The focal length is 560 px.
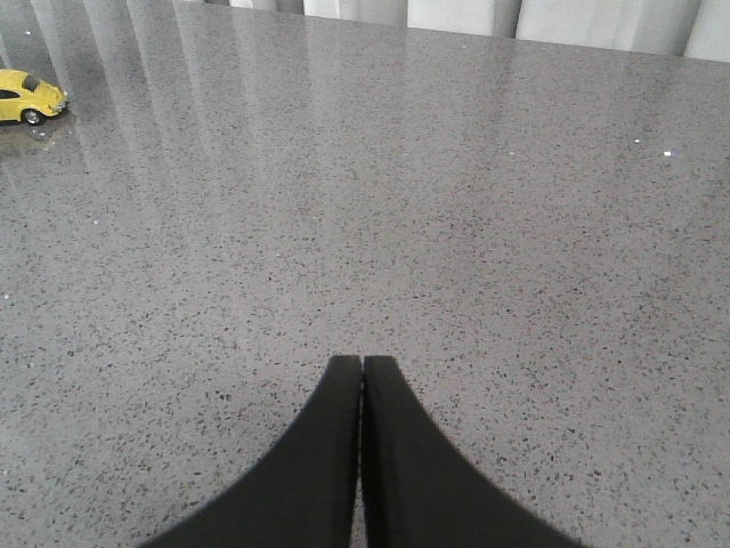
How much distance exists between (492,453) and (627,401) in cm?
8.6

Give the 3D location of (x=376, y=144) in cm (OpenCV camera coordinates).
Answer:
(1.4, -10.5, 50.8)

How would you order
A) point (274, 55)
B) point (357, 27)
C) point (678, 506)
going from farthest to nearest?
point (357, 27) > point (274, 55) > point (678, 506)

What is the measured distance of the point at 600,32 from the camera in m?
0.644

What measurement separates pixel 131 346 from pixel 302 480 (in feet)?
0.989

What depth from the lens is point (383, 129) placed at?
526 millimetres

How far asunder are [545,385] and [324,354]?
12.9cm

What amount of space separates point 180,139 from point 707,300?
17.26 inches

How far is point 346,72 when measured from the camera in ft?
2.015

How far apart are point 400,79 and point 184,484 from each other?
18.16 inches

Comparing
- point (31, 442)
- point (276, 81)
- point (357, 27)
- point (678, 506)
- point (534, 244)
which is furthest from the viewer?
point (357, 27)

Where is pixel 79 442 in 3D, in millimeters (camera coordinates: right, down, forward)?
(-147, 94, 295)

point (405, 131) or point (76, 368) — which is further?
point (405, 131)

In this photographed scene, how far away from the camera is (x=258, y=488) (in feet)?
0.223

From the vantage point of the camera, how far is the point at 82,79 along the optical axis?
603 millimetres

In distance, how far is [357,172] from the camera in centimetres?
47.5

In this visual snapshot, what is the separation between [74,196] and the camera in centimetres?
45.1

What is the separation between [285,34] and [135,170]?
1.018 feet

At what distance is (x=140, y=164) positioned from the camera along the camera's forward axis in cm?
48.4

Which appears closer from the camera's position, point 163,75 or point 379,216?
point 379,216

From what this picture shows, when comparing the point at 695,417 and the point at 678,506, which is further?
the point at 695,417

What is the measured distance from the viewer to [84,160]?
492 millimetres

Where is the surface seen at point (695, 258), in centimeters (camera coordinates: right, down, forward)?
(23.4, -0.1, 39.7)
